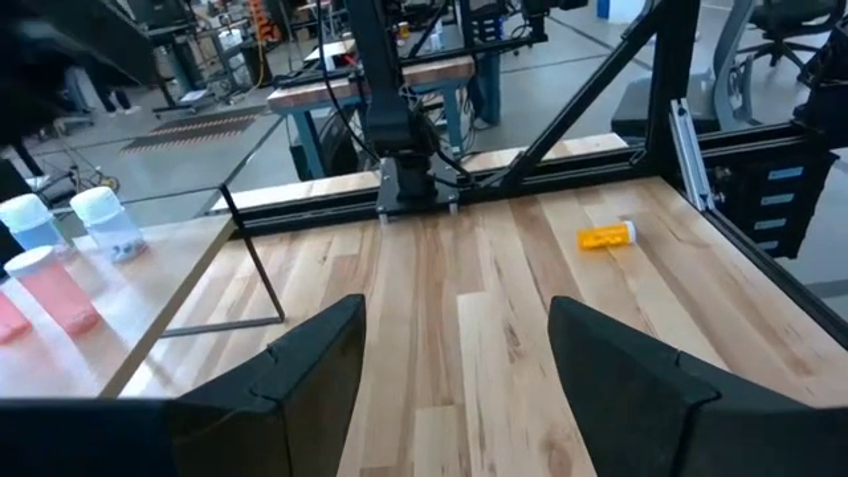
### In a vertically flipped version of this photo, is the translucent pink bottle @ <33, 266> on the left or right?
Left

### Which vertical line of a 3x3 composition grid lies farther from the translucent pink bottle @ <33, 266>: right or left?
Right

